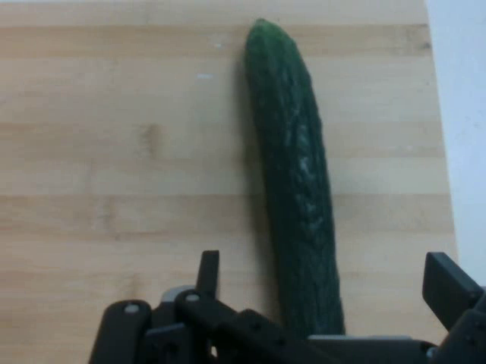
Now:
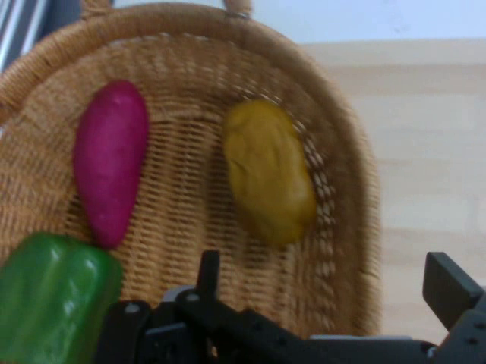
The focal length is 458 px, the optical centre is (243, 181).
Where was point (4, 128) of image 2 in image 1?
out of view
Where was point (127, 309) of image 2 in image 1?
on the gripper
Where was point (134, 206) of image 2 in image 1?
out of view
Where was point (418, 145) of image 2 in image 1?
[41, 111]
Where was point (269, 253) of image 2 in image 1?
out of view
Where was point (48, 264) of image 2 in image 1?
out of view
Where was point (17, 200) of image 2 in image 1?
out of view
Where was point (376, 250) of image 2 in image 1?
out of view
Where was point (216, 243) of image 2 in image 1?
out of view
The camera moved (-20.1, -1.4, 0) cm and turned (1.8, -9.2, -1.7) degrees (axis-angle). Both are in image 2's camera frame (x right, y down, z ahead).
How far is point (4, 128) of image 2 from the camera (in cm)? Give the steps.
Same point in image 1: out of view, so can't triangulate
Depth by eye ≈ 30.9 cm
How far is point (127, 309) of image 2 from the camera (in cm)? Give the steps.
Same point in image 1: it moves with the camera, so can't triangulate
Depth by eye ≈ 12.2 cm
